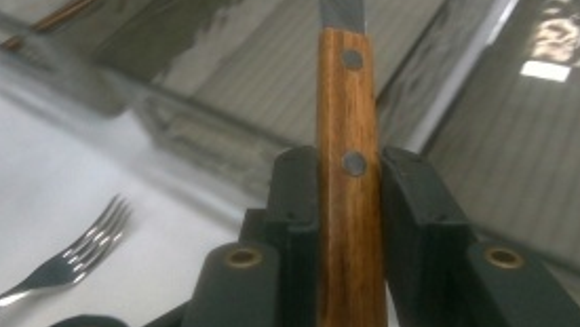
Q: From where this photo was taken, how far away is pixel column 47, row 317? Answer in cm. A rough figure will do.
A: About 25cm
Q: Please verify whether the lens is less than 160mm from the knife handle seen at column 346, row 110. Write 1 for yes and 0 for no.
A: 1
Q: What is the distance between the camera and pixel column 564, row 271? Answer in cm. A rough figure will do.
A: About 21cm
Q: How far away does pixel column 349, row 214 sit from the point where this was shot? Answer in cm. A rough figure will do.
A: About 9cm
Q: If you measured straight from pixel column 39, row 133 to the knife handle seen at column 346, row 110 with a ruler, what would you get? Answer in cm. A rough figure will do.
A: About 30cm
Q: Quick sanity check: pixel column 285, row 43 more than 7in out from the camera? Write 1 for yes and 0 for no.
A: 1
